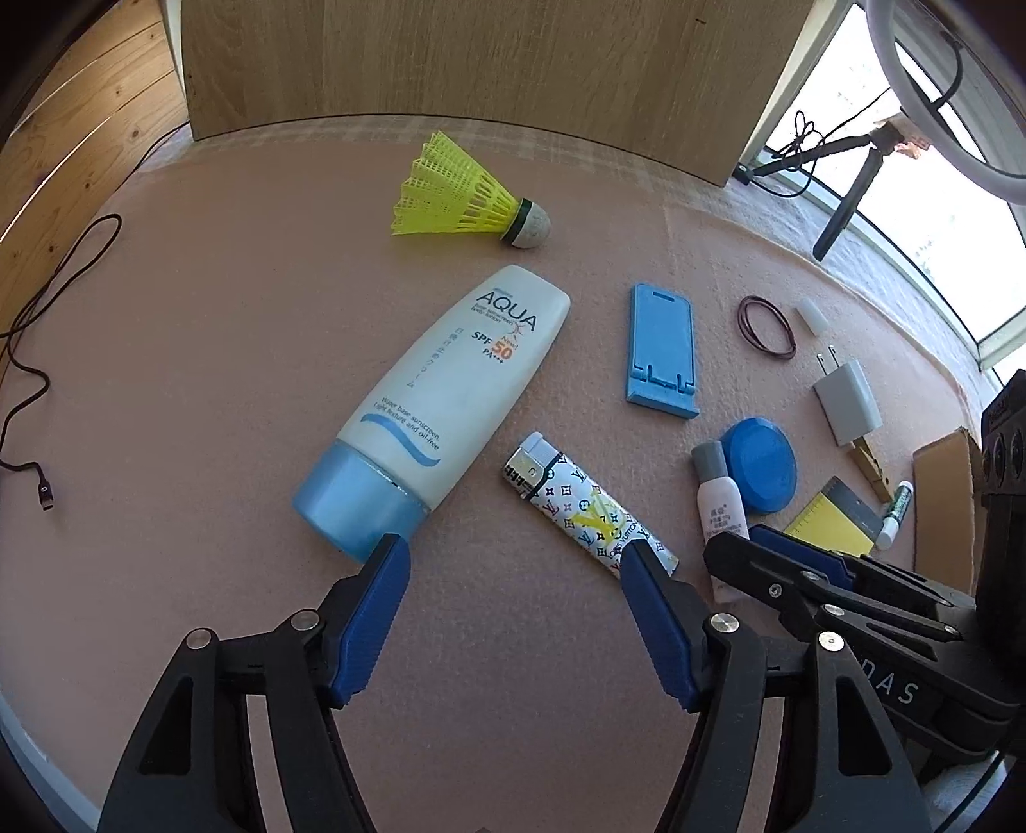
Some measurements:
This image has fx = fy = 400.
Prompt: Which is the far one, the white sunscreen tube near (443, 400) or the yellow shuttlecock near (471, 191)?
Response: the yellow shuttlecock

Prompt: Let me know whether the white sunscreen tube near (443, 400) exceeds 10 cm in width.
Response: no

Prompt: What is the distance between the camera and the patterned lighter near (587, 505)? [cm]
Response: 14.6 cm

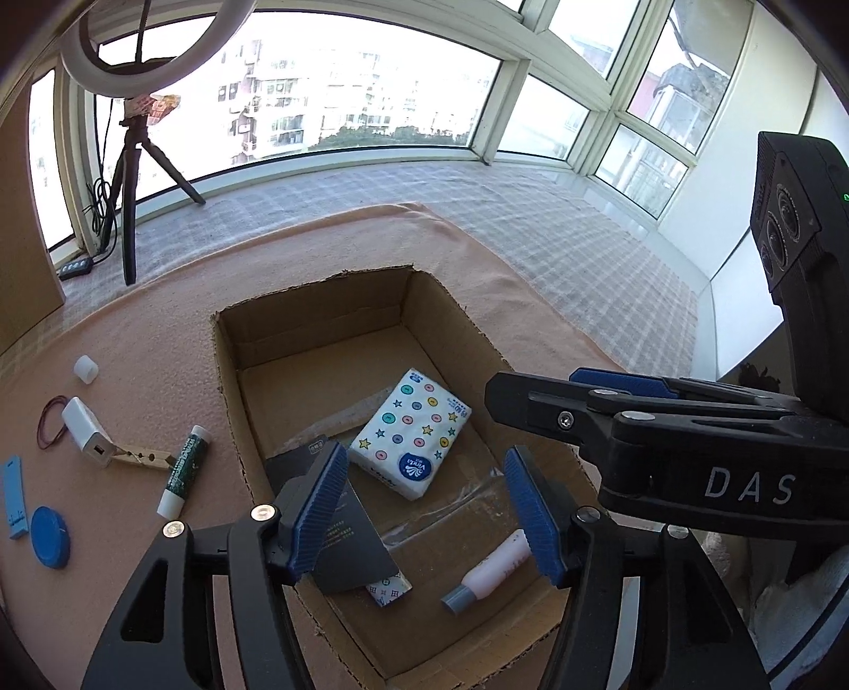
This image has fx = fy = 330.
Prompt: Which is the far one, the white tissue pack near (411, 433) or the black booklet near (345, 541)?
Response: the white tissue pack

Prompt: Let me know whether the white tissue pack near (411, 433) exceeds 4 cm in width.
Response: yes

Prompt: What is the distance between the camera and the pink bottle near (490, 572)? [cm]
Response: 16.4 cm

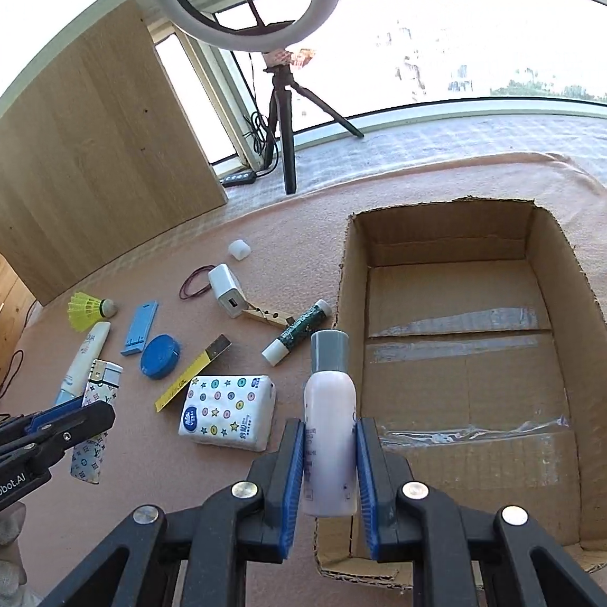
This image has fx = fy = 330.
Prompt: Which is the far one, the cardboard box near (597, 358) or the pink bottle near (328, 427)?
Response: the cardboard box

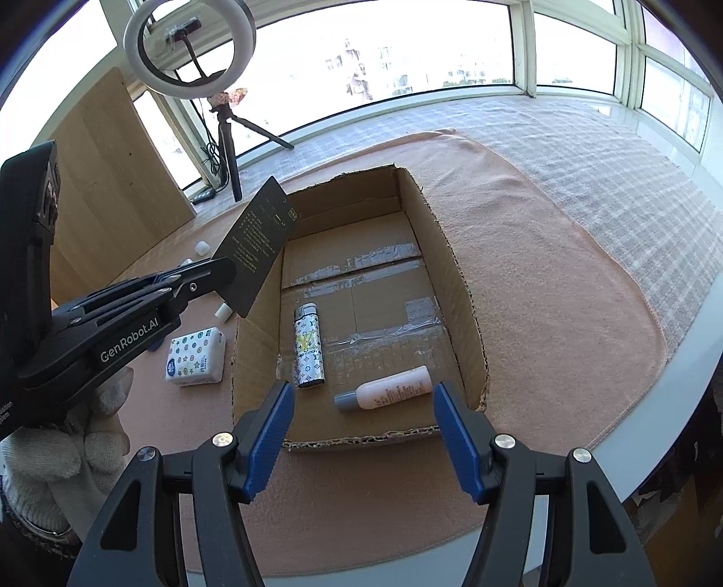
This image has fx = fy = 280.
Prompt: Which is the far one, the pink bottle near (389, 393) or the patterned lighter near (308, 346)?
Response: the patterned lighter

